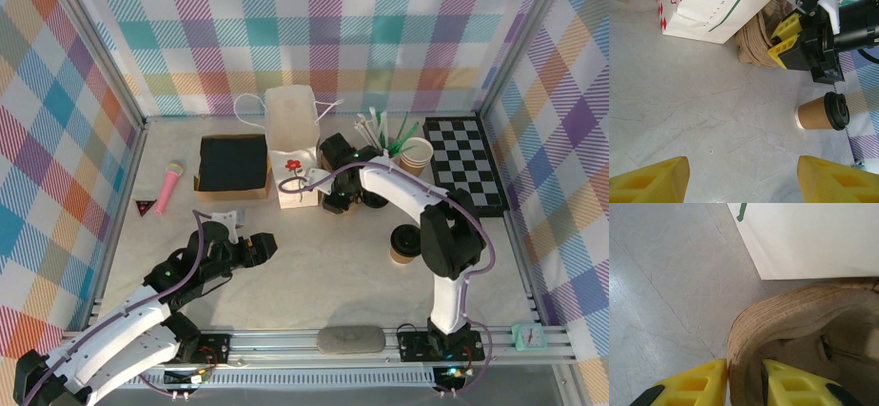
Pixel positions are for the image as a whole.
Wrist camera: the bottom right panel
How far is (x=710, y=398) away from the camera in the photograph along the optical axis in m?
0.057

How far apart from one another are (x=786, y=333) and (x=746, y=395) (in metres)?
0.040

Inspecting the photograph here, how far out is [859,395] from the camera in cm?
12.2

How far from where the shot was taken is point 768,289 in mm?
170

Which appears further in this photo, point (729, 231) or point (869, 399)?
point (729, 231)

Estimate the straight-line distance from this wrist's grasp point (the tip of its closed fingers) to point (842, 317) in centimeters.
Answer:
7.2

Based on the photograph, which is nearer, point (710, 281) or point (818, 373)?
point (818, 373)

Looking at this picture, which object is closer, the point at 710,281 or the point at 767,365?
the point at 767,365

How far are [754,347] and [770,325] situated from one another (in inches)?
0.53

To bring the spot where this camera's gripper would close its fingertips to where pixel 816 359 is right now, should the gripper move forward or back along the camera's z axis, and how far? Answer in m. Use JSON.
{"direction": "forward", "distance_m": 0.040}

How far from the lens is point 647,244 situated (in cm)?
15.0

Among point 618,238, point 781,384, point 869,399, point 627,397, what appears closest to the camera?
point 781,384

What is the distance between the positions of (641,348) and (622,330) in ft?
0.080

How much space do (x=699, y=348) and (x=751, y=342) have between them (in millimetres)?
107

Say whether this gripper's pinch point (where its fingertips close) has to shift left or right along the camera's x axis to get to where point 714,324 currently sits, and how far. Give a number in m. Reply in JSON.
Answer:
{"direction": "left", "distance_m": 0.029}

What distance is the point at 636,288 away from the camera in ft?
0.510

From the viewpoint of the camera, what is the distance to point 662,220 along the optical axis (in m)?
0.148

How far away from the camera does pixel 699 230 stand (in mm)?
153

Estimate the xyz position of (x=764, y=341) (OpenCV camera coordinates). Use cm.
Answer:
(1.1, 1.8, 8.3)

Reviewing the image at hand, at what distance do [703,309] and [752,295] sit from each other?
2.01 inches

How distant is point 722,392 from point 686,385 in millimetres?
18

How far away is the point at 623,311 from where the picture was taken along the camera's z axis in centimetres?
15.8

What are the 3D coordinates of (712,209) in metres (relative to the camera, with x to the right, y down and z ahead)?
(-0.027, -0.088, 0.151)

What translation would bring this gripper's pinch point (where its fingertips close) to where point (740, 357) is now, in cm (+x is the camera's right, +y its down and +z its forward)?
(-0.2, -1.0, -1.2)

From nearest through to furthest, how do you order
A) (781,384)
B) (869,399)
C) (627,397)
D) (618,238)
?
(781,384)
(869,399)
(618,238)
(627,397)

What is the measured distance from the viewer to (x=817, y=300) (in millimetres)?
83

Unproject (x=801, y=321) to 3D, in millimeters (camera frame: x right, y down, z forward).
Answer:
(30, 8, 83)
